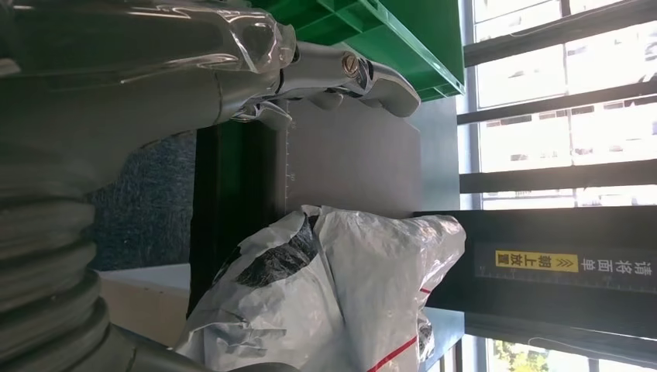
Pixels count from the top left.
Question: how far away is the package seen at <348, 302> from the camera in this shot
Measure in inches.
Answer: 8.5 inches.

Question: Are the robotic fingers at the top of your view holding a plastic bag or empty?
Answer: They look empty, with no plastic bag in their grasp.

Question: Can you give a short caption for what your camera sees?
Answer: A grey robotic hand reaches over a grey surface near plastic mailing bags, with a green crate and bright windows nearby.

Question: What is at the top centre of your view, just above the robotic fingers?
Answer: A green plastic crate

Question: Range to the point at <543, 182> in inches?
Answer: 105.6 inches.

